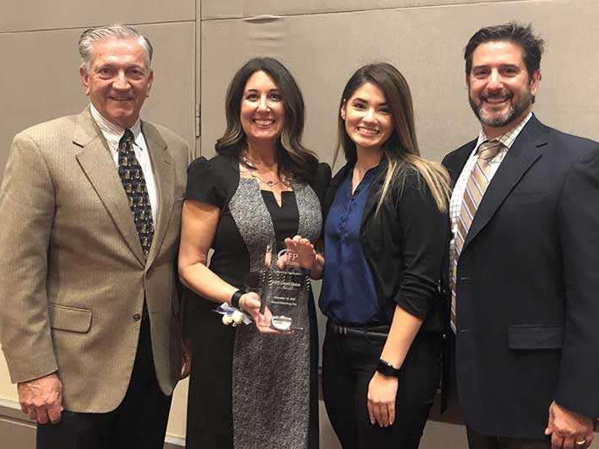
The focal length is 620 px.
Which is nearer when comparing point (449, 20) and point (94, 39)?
point (94, 39)

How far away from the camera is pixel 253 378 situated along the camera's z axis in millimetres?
1999

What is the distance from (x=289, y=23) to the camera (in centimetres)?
255

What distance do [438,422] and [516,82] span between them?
4.70 feet

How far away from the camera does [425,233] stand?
5.99 feet

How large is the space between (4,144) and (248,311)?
6.70 feet

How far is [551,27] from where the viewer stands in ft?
7.13

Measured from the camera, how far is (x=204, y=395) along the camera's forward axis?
2.01m

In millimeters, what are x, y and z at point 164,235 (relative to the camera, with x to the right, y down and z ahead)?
(-441, 36, 2011)

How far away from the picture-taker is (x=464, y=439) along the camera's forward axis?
8.16 ft

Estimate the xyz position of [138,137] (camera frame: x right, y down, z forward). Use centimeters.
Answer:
(-54, -29, 207)

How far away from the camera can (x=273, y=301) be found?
1.88m

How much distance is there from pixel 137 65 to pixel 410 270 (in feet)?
3.53

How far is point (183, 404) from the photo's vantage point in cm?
302

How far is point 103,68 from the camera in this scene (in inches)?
76.2

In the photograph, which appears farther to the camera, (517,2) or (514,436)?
(517,2)

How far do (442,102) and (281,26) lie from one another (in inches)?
29.3

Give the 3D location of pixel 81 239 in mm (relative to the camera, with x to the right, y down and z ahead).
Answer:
(-670, 47, 1894)

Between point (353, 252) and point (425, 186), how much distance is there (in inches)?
11.8

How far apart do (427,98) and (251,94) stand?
2.41ft

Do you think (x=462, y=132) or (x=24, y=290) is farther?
(x=462, y=132)
